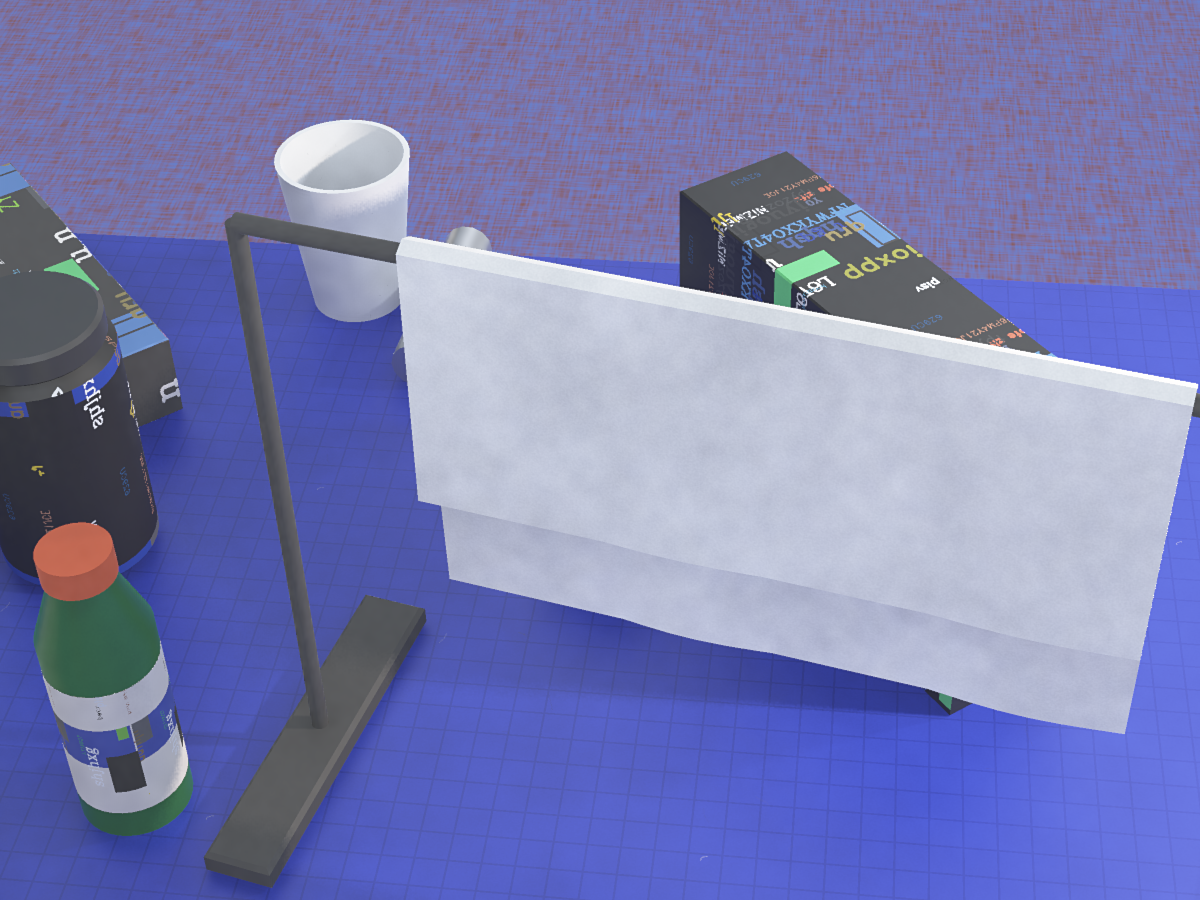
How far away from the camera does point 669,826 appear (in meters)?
0.86

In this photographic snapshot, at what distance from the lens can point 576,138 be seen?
2.61 m

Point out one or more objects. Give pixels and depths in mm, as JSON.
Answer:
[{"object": "cup", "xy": [348, 210], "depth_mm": 1074}, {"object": "bottle", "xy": [108, 685], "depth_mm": 808}]

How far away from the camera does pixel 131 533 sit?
3.189 ft

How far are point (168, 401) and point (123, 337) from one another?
0.139 ft

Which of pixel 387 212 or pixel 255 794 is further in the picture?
pixel 387 212

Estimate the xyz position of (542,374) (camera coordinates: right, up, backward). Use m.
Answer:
(-0.020, 0.026, -0.711)

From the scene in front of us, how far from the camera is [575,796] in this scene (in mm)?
876

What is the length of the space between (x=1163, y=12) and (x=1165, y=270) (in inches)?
23.86

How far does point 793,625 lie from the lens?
2.534 ft

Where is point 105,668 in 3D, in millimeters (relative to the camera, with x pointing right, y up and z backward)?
(-192, -85, -802)

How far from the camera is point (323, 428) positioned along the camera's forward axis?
41.93 inches

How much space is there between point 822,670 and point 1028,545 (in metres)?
0.26

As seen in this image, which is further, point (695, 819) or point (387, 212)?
point (387, 212)

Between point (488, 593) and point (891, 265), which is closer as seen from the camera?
point (891, 265)

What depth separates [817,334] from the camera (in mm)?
661

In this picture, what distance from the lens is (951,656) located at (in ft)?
2.47

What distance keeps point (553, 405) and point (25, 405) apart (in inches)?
11.65
